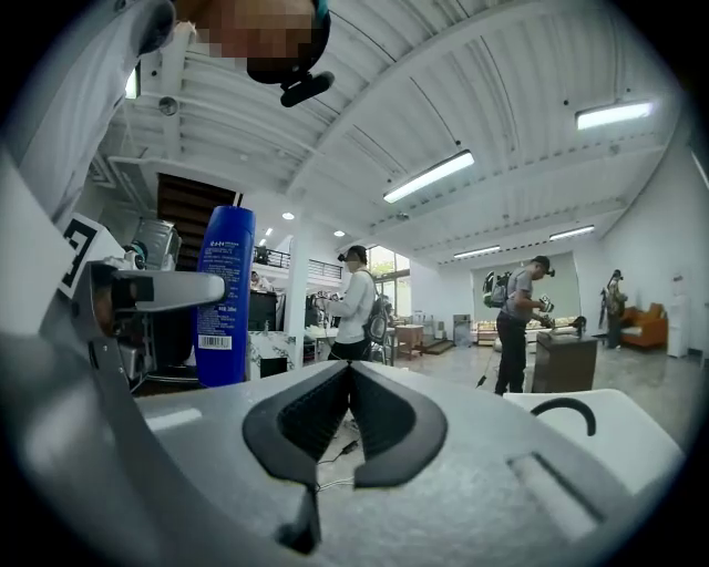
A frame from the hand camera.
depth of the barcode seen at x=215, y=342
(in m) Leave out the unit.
0.117
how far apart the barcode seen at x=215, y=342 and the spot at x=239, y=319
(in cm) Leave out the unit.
3.1
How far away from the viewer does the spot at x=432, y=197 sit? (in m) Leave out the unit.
2.378
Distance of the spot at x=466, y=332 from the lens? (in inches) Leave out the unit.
166.6
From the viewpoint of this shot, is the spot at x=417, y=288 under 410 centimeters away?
No.
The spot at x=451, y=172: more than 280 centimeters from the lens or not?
No.
